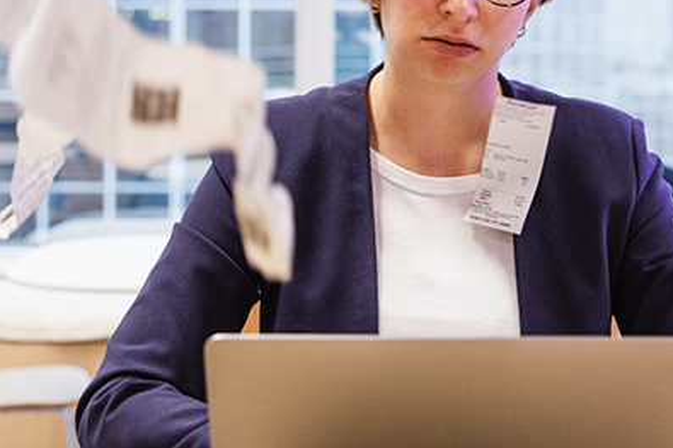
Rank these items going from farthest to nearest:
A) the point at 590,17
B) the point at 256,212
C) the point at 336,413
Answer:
the point at 590,17
the point at 336,413
the point at 256,212

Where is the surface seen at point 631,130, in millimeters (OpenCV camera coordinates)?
(355, -112, 1380)

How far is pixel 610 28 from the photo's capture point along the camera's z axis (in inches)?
159

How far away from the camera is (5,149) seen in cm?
413

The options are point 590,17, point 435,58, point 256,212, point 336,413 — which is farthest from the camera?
point 590,17

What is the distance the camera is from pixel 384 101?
1398 mm

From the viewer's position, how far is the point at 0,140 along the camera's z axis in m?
4.12

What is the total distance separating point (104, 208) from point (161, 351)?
299 centimetres

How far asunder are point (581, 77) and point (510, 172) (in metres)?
2.86

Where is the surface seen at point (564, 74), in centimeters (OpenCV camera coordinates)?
(81, -53, 407)

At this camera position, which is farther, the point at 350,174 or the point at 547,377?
the point at 350,174

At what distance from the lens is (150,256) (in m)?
2.70

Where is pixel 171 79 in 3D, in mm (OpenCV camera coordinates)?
(-91, -80, 642)

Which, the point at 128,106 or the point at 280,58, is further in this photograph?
the point at 280,58

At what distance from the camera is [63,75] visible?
65cm

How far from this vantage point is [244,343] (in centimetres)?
74

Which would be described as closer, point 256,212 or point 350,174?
point 256,212

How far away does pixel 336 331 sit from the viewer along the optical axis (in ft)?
4.22

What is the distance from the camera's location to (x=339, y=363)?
0.75 meters

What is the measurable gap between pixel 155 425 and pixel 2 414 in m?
2.49

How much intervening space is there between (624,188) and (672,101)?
2.88 metres

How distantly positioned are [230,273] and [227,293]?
2 centimetres

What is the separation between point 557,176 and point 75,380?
1855mm
